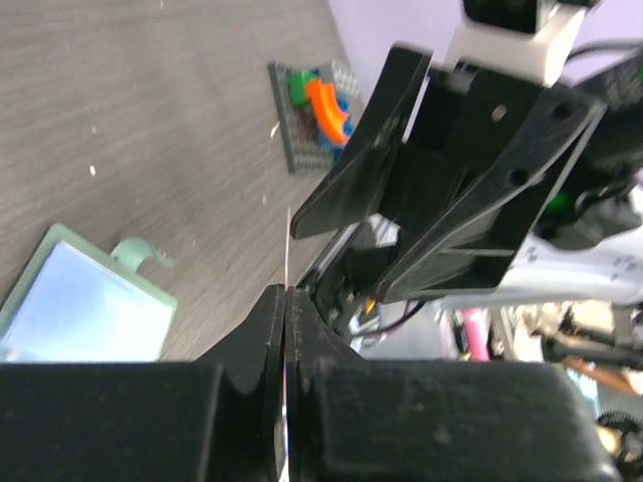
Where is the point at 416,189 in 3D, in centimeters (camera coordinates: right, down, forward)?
(5.5, -3.0, 25.8)

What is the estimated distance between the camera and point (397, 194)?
26.7 cm

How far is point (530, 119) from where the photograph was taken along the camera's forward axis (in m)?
0.20

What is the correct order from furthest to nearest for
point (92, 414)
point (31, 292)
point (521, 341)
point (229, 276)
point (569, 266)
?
point (521, 341)
point (569, 266)
point (229, 276)
point (31, 292)
point (92, 414)

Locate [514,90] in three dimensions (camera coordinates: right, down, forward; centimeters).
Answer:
(9.3, -7.3, 21.6)

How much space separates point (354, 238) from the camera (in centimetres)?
58.0

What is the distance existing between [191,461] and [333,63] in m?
0.54

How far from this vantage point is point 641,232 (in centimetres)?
36.5

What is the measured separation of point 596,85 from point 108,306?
32.1 centimetres

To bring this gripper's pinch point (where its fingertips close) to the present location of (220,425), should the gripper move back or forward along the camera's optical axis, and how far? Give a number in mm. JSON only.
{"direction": "back", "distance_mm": 111}

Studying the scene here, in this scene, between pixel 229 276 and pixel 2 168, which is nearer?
pixel 2 168

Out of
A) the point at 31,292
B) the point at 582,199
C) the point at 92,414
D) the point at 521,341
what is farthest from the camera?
the point at 521,341

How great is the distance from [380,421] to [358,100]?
28.27 inches

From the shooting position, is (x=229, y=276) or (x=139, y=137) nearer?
(x=139, y=137)

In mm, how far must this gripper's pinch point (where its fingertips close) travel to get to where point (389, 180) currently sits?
142

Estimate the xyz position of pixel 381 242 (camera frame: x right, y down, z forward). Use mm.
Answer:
(88, 2, 658)

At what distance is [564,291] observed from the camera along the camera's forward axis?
491 millimetres

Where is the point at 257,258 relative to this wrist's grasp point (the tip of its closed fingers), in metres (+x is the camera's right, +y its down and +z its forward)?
(-0.048, -0.002, 0.266)

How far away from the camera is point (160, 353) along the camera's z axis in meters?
0.30

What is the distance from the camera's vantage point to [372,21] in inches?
26.92

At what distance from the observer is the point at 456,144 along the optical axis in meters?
0.24

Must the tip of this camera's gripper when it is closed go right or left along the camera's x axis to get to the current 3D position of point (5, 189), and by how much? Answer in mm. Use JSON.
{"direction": "left", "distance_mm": 163}

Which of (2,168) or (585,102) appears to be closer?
(585,102)

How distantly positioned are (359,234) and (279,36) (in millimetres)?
269

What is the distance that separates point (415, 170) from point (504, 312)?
4.050 feet

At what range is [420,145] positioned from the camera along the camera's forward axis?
10.20 inches

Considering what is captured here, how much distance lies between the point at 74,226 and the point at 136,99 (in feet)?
0.38
